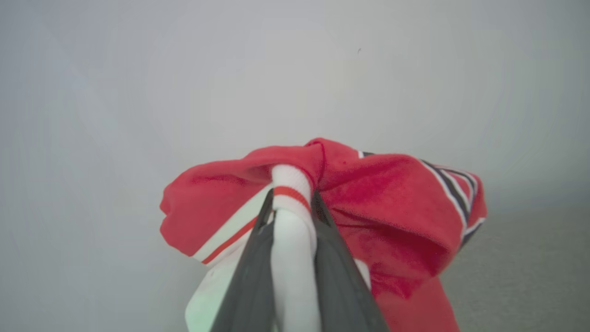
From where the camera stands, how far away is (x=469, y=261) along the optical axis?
0.378m

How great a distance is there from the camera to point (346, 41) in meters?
0.383

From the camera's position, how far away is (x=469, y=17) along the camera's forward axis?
1.112 feet

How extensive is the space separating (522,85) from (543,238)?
272 millimetres

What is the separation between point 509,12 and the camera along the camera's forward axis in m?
0.324

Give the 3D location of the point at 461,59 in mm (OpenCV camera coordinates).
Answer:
(283, -168, 370)

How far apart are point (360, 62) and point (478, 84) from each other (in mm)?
209

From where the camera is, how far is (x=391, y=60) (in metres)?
0.387

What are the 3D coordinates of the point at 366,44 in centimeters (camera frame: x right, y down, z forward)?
(12.3, -19.5, 38.1)

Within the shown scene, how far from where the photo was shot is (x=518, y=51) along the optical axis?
1.138 ft

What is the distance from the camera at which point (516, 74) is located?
36.4 centimetres

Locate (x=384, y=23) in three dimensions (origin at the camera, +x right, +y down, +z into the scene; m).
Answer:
(0.148, -0.222, 0.364)

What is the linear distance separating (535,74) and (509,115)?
77 millimetres

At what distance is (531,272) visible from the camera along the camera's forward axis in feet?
1.103

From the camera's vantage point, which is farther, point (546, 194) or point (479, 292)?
point (546, 194)

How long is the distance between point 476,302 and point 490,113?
12.61 inches

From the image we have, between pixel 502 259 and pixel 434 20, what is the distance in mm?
413

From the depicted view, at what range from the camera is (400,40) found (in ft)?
1.219

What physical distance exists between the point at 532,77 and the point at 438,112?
0.156 meters
